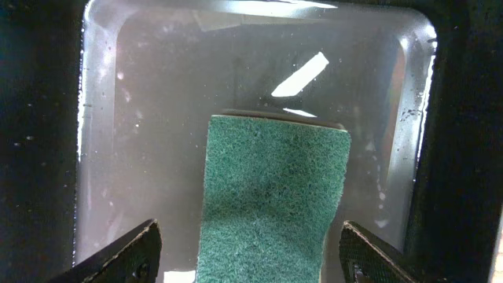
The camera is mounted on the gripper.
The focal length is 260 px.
1. Looking at this photo, what's the depth of the green sponge near (277, 160)?
A. 0.31 m
B. 0.10 m
C. 0.18 m
B
2. Should the TCP slide left or right to align with the green sponge near (277, 160)?
A. left
B. right
B
